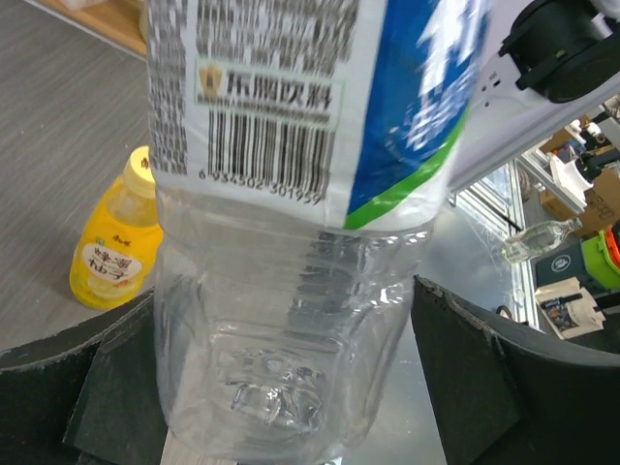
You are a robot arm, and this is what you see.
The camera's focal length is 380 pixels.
**I'd like to know the width of the bottle near [541, 237]. [cm] No need to be exact. Tell me briefly.**
Something like 6 cm.

**How far back from the lens is the cap? [cm] No need to be exact. Tell me briefly.**
About 24 cm from the camera.

**How far is the bottle near [541, 237] from me, looking through this camera? [cm] No need to be exact. Tell me briefly.**
The bottle near [541, 237] sits about 85 cm away.

